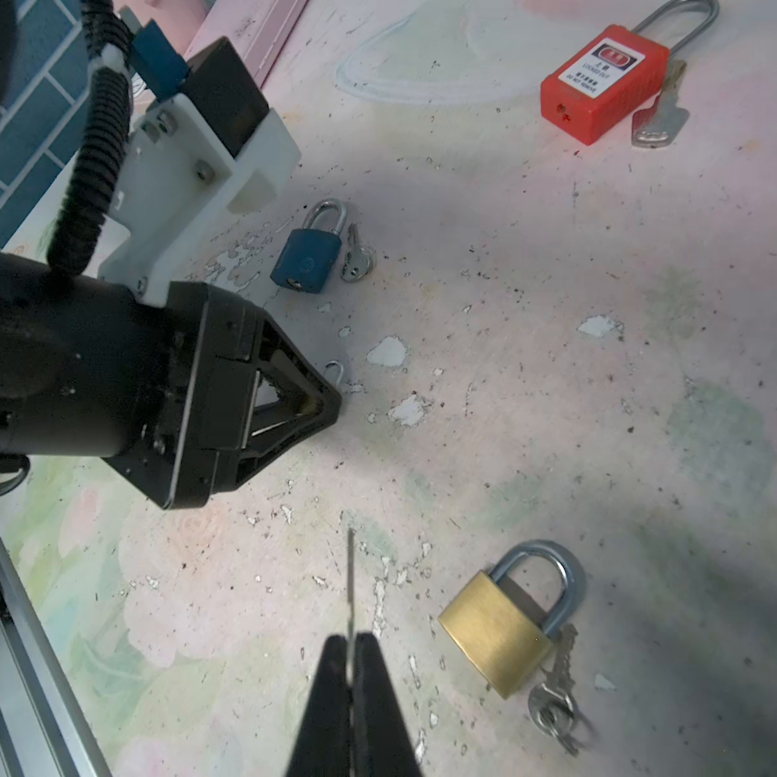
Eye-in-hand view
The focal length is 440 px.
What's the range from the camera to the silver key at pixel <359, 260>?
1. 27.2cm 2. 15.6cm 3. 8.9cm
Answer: 1
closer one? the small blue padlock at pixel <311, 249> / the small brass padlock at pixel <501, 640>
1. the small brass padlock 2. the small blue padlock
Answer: 1
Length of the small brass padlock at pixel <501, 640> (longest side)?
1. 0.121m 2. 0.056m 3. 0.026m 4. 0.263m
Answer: 2
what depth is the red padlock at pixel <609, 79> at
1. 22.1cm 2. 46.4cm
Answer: 1
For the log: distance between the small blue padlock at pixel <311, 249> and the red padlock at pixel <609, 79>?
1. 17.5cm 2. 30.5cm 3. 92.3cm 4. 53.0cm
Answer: 1
